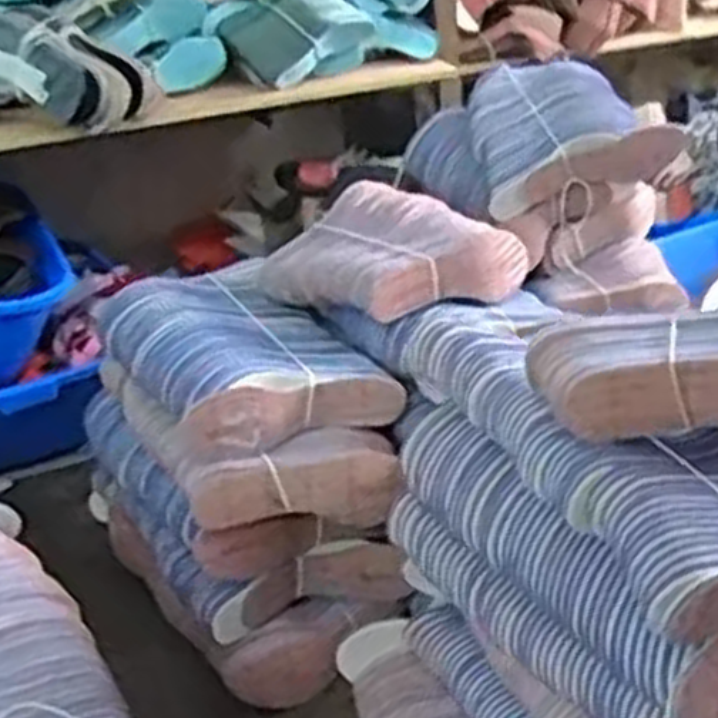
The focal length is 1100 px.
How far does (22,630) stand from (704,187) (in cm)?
147.3

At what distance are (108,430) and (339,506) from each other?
360mm

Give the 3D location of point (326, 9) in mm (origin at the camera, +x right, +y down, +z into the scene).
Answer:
(-44, -512, 1658)

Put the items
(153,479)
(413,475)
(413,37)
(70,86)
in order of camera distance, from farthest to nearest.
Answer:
(413,37) > (70,86) > (153,479) > (413,475)

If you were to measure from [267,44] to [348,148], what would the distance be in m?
0.618

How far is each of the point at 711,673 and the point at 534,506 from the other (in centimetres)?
17.4

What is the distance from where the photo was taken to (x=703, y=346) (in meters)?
0.677

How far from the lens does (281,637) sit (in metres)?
1.186

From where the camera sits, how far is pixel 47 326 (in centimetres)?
162.2

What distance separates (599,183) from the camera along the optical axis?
146.4cm

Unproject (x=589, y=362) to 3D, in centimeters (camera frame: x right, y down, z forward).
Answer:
(14.6, 0.2, 68.9)

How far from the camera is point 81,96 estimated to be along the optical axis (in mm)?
1497

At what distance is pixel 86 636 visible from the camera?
33.80 inches

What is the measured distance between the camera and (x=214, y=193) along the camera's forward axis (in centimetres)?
212.6

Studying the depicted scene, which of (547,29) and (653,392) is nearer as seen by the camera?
(653,392)

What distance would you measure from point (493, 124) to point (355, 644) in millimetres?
769

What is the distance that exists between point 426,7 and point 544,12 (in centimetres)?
27.1

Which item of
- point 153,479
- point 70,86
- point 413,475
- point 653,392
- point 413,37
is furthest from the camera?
point 413,37

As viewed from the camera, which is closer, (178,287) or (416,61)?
(178,287)

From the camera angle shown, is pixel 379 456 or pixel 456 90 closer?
pixel 379 456

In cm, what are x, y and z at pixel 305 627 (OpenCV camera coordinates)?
(-5.8, 29.5, 120.3)

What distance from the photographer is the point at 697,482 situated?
659 millimetres

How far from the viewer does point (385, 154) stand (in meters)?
2.263
